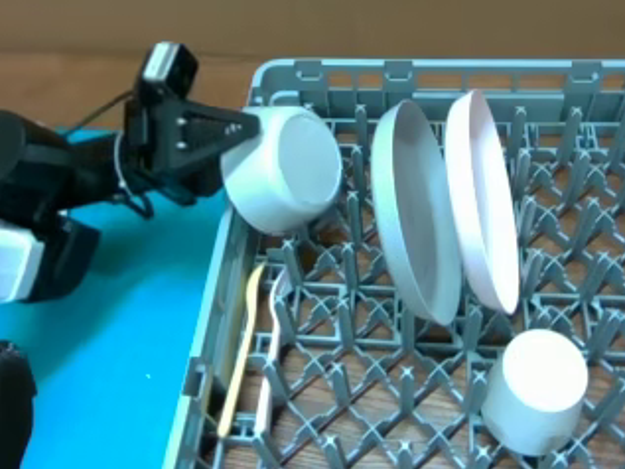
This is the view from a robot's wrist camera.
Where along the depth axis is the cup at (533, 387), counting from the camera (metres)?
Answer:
Roughly 0.434 m.
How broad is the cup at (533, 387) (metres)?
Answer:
0.061 m wide.
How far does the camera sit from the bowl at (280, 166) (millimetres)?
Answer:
That's 559 mm.
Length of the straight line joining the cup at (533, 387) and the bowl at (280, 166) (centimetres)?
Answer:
Around 26.4 cm.
